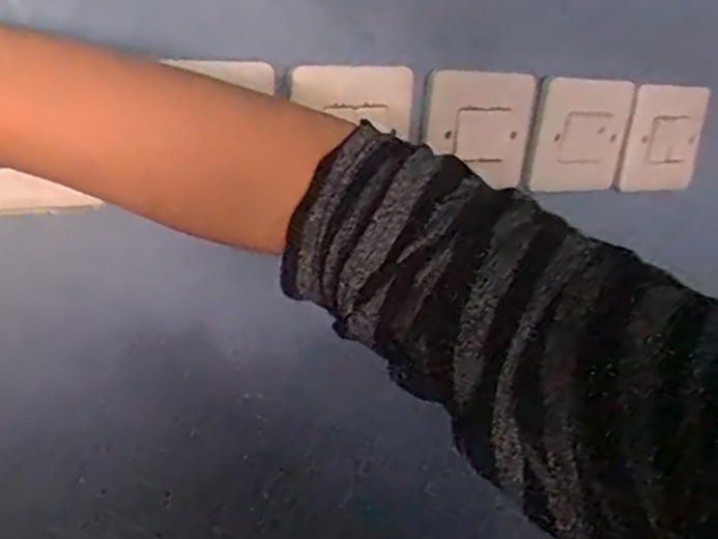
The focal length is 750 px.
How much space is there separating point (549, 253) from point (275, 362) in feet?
0.672

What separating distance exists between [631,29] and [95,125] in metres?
0.381

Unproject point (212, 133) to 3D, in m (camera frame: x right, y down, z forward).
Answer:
(-0.059, -0.055, 0.303)

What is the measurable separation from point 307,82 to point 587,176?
23.7cm

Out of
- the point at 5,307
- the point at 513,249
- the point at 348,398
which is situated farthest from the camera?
the point at 348,398

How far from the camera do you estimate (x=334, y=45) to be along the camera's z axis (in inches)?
20.24

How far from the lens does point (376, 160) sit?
12.55 inches

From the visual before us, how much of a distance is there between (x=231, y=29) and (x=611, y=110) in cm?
27.2

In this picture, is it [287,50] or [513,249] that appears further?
[287,50]

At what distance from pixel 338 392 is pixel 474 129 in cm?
19.0

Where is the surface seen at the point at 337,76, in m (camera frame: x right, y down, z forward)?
(-0.013, -0.112, 0.435)

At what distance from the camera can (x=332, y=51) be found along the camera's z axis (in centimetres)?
52.3

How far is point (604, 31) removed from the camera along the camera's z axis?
0.516m

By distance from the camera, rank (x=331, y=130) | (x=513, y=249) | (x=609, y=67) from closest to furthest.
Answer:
(x=513, y=249)
(x=331, y=130)
(x=609, y=67)

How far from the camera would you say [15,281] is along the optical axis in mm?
400

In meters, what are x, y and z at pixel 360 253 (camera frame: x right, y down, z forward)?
(0.000, -0.006, 0.300)

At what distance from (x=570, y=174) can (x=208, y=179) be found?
31.6cm

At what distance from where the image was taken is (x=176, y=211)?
1.057 feet

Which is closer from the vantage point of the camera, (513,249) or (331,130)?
(513,249)

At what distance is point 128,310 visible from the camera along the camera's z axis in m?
0.424

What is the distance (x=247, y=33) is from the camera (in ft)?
1.612

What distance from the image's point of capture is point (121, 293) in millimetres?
419

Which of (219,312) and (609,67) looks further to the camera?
(609,67)
